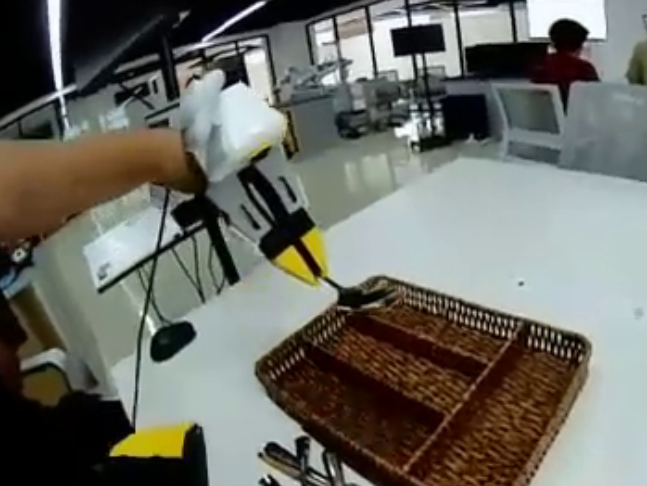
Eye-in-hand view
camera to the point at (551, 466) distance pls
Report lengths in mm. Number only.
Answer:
293
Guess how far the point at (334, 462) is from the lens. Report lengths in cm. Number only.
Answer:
38.7
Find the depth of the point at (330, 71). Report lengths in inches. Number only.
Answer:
230.9
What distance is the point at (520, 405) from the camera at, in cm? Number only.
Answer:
37.1
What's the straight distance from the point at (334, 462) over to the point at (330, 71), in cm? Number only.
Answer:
623.1
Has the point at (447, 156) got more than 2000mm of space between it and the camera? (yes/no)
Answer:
Yes
